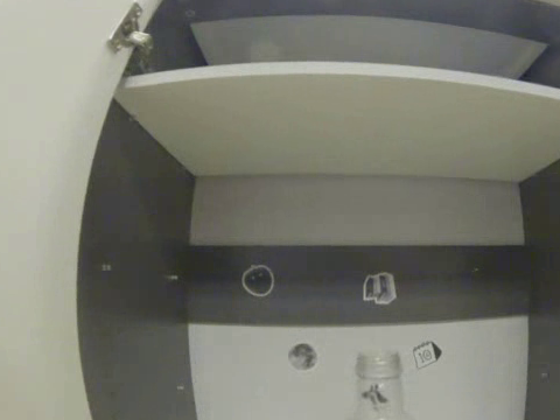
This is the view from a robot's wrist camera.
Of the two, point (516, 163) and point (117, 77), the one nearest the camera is point (117, 77).
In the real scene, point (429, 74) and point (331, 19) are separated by 200 millimeters, point to point.
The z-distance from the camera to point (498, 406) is 412 millimeters.
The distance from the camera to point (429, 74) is 292 millimeters.
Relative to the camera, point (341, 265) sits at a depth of 495 millimeters.
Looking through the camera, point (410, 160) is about 466 millimeters away.
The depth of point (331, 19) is 418 millimeters.
